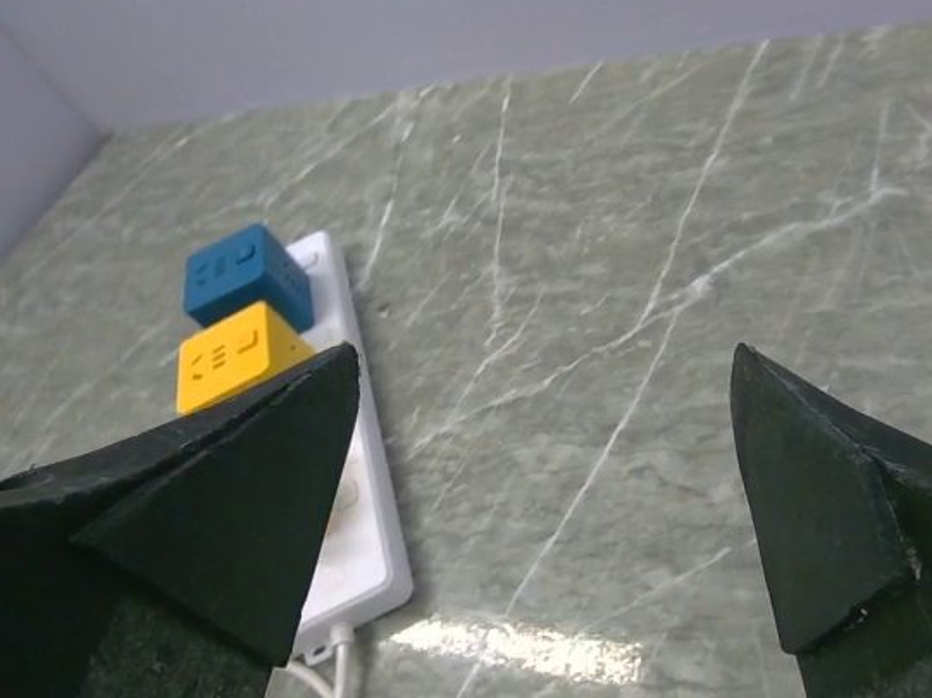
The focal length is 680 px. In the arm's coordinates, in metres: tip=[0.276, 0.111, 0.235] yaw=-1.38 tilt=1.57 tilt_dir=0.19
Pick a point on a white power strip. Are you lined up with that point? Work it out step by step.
White power strip: pixel (362, 576)
Spot straight below the gripper: (698, 622)
Error right in the image ≈ -0.164 m
Error up in the image ≈ 0.022 m
Image right, in the arm's axes = (cos(yaw), sin(yaw)) = (cos(-1.38), sin(-1.38)) = (0.190, -0.982)
Image up, in the arm's axes = (-sin(yaw), cos(yaw)) = (0.982, 0.190)
Move = error right × image right + error up × image up = -0.164 × (0.190, -0.982) + 0.022 × (0.982, 0.190) = (-0.010, 0.165) m
New position = tip + move = (0.276, 0.111) + (-0.010, 0.165) = (0.266, 0.276) m
Length of the move = √((-0.010)² + 0.165²) = 0.165 m
Lined up (within 0.02 m)? 0.165 ≥ 0.02, so no
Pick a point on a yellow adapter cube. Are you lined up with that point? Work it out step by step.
Yellow adapter cube: pixel (250, 345)
Spot straight below the gripper: (698, 622)
Error right in the image ≈ -0.226 m
Error up in the image ≈ 0.137 m
Image right, in the arm's axes = (cos(yaw), sin(yaw)) = (cos(-1.38), sin(-1.38)) = (0.190, -0.982)
Image up, in the arm's axes = (-sin(yaw), cos(yaw)) = (0.982, 0.190)
Move = error right × image right + error up × image up = -0.226 × (0.190, -0.982) + 0.137 × (0.982, 0.190) = (0.092, 0.248) m
New position = tip + move = (0.276, 0.111) + (0.092, 0.248) = (0.368, 0.359) m
Length of the move = √(0.092² + 0.248²) = 0.265 m
Lined up (within 0.02 m)? 0.265 ≥ 0.02, so no
